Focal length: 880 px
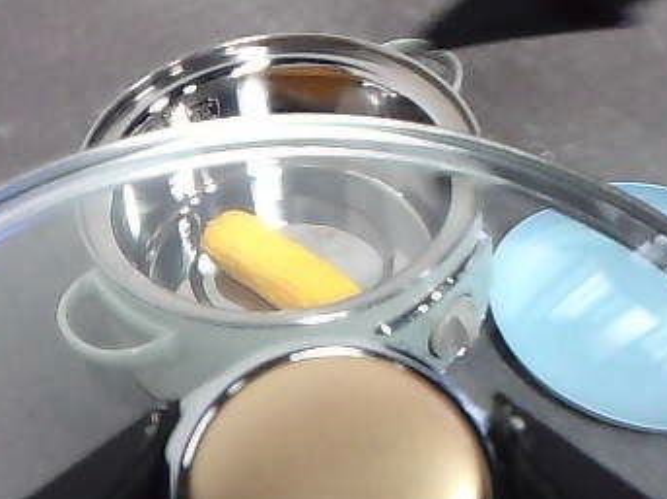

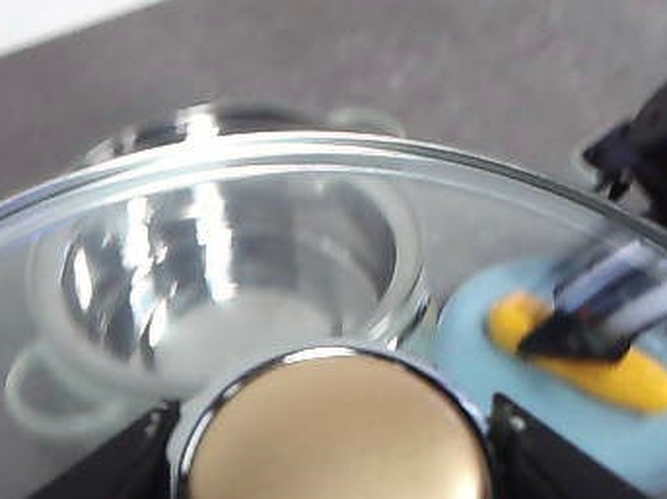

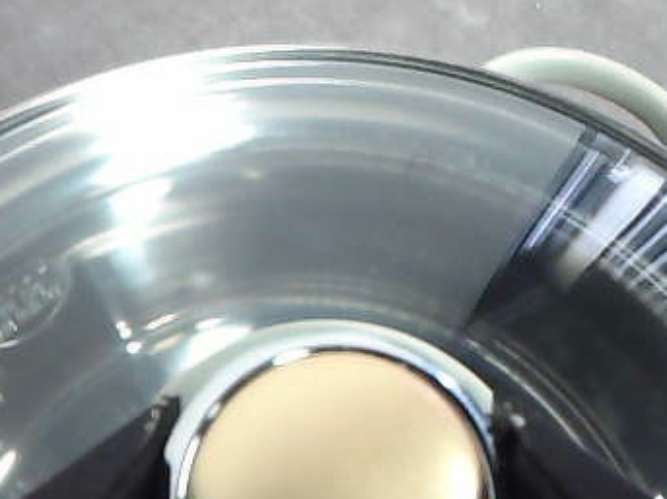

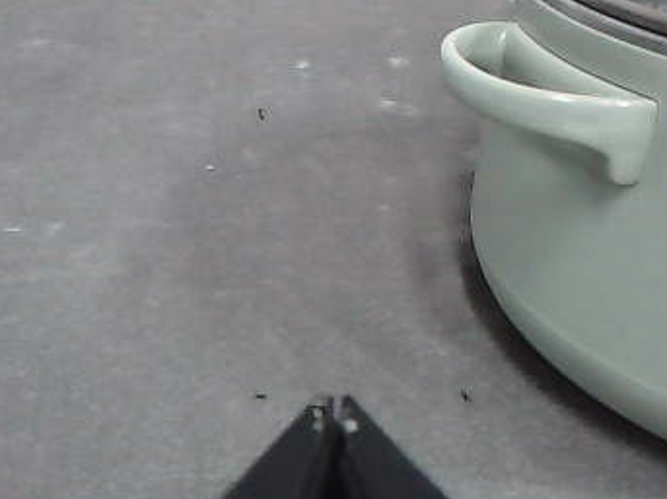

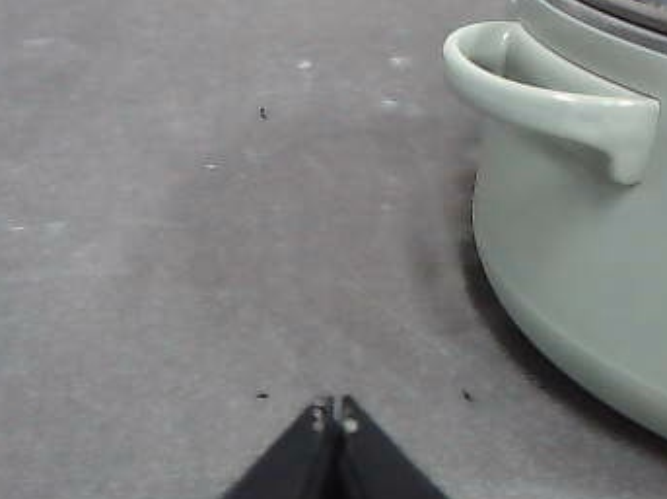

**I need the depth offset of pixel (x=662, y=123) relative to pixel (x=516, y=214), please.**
approximately -6.9 cm

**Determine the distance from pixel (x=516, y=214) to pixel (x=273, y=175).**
approximately 18.3 cm

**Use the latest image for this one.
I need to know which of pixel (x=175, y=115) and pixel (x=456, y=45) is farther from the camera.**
pixel (x=175, y=115)

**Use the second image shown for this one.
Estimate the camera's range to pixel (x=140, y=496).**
approximately 10.4 cm

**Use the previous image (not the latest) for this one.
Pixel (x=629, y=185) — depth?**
approximately 23.8 cm

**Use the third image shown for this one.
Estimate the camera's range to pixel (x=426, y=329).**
approximately 22.3 cm

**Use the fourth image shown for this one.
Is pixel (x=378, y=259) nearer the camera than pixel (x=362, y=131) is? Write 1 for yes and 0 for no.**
1

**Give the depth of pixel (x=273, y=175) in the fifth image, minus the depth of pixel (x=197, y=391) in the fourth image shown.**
13.9 cm

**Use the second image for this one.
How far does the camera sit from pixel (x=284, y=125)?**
approximately 61.1 cm

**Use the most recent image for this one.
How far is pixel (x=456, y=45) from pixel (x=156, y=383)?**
approximately 15.6 cm

